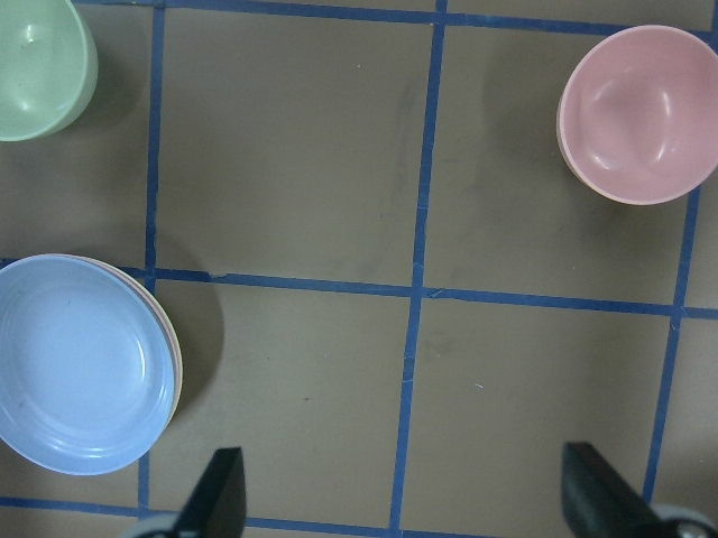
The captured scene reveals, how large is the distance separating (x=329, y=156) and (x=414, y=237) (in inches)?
4.16

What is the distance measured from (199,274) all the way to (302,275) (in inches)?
3.77

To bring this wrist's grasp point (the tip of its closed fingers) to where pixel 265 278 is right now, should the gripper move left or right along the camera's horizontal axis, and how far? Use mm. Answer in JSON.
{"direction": "left", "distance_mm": 104}

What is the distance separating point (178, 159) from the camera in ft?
1.53

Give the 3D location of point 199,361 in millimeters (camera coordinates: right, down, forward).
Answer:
(-157, 91, 489)

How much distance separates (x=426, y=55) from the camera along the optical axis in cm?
45.2

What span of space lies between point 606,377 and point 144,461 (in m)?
0.45

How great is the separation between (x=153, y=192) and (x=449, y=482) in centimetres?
38.9

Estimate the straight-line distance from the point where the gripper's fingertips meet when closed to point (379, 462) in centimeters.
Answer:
36.1

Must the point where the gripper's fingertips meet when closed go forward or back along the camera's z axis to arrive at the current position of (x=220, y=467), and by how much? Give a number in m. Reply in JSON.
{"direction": "back", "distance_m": 0.028}

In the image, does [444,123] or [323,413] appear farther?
[323,413]

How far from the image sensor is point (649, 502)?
0.49 meters

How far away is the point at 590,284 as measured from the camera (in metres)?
0.47

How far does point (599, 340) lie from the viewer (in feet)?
1.56

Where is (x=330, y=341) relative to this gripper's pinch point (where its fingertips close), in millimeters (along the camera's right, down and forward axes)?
(-44, 11, 324)

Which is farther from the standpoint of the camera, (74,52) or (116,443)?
(116,443)

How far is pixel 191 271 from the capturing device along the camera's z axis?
48.0cm

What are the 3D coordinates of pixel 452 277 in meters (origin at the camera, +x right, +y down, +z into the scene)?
(0.079, 0.011, 0.474)

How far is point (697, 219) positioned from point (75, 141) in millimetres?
564

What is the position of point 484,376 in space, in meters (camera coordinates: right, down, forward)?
(0.110, 0.103, 0.484)

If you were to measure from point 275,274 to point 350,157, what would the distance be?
12.7cm

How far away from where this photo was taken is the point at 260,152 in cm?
46.5

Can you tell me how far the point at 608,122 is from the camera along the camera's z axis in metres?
0.45

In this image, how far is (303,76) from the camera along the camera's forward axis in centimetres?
45.7

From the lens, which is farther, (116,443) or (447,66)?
(116,443)
